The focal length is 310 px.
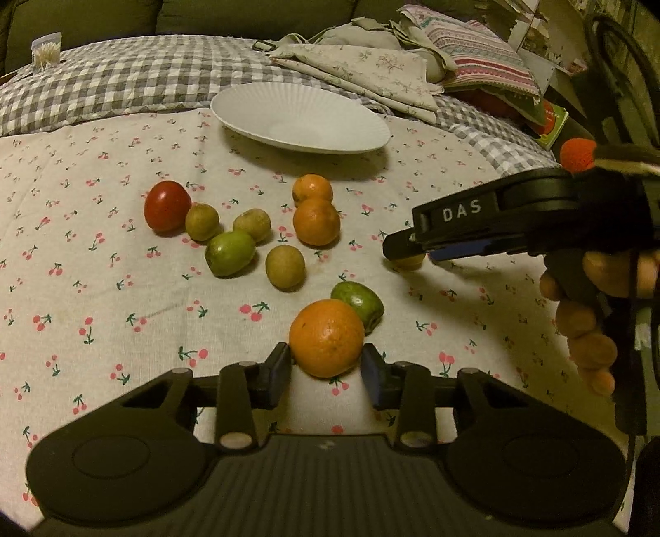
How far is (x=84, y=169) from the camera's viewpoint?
23.0cm

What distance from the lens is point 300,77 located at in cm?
40.0

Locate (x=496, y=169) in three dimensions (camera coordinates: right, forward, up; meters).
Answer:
(0.260, 0.397, 0.165)

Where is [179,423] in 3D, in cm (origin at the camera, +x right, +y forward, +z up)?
(-3.7, 6.6, -3.7)

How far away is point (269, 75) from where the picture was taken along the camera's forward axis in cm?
37.9

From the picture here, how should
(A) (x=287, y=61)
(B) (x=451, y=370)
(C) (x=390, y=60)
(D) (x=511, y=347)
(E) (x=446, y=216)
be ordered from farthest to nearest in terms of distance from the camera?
1. (C) (x=390, y=60)
2. (A) (x=287, y=61)
3. (D) (x=511, y=347)
4. (B) (x=451, y=370)
5. (E) (x=446, y=216)

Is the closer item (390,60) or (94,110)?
(94,110)

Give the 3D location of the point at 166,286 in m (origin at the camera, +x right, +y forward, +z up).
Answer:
(-0.102, 0.177, -0.006)

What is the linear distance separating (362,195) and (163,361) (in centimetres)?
23.3

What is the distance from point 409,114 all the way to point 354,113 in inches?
5.34

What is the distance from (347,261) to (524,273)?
199mm

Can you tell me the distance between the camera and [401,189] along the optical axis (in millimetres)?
323

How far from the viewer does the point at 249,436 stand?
0.062m

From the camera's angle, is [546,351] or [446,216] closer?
[446,216]

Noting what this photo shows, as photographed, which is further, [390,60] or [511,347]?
[390,60]

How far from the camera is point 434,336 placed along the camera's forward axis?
0.202 metres

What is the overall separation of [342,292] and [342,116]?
29.5 cm

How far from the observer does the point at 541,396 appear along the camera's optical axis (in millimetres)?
184

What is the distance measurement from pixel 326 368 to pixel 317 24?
911 mm

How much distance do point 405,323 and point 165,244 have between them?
0.585 ft

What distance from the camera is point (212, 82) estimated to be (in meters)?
0.342

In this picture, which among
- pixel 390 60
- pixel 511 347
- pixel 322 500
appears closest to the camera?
pixel 322 500

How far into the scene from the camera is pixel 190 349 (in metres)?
0.156
